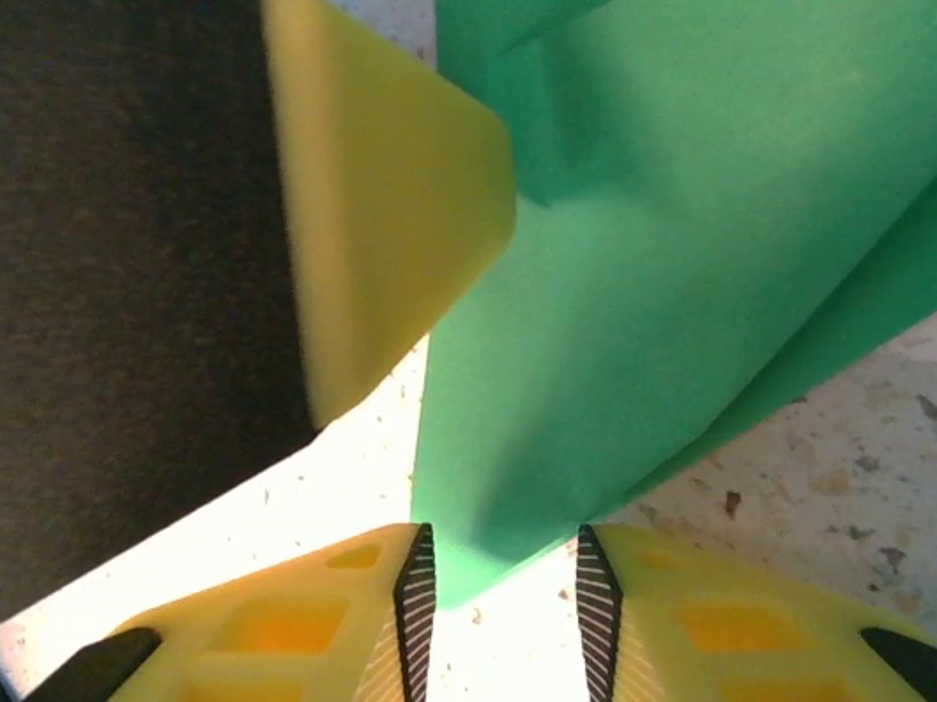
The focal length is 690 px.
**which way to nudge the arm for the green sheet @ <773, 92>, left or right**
Right

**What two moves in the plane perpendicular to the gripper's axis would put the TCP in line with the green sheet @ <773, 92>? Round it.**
Right 0.03 meters / up 0.06 meters

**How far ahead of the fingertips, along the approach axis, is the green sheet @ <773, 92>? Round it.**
0.01 meters

